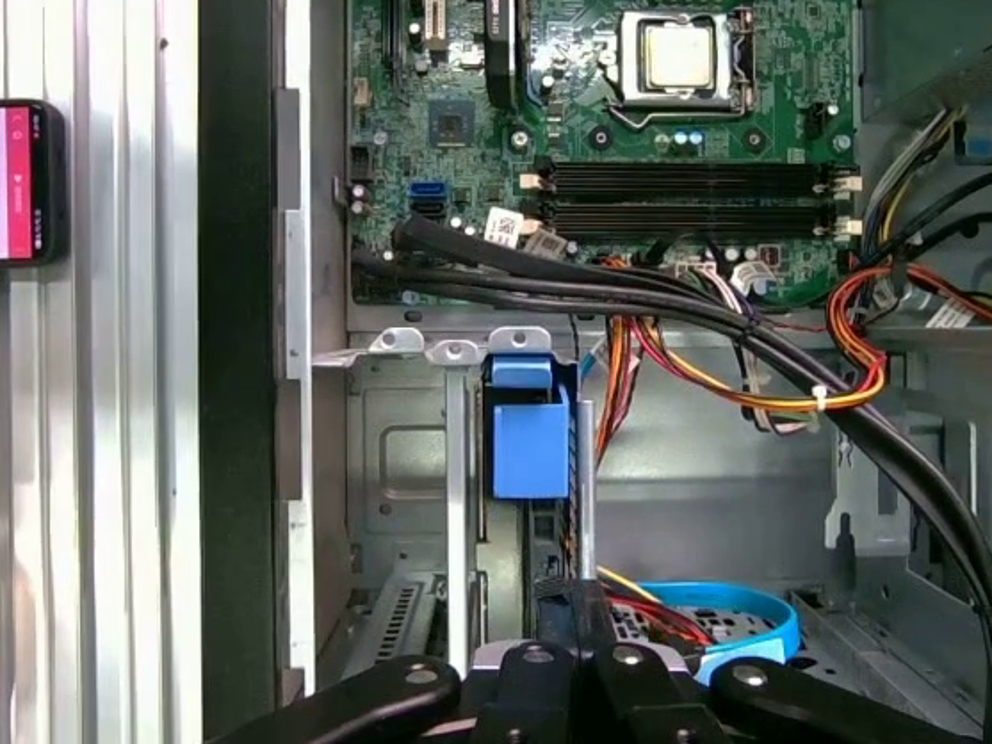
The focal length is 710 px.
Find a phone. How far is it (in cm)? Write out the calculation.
Position in the image: (11, 141)
Edge pixels: (12, 100), (12, 266)
Size in pixels = 266 - 100 = 166 px
Physical size: about 7.9 cm
Depth = focal length * physical size / size in pixels = 710 * 7.9 / 166 = 33.8 cm
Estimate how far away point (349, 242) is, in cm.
33.4
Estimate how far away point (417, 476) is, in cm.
34.8
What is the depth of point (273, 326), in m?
0.18
